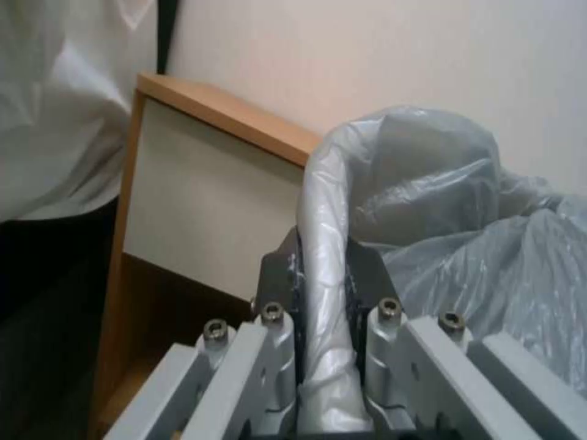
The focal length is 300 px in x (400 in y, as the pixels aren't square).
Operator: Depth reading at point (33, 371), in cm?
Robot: 45.6 cm
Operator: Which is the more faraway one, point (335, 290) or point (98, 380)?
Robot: point (98, 380)
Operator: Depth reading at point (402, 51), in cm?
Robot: 62.5 cm
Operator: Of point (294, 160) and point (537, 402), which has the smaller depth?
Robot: point (537, 402)
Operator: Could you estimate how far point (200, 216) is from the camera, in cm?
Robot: 35.9 cm
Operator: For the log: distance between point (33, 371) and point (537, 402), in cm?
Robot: 62.0 cm
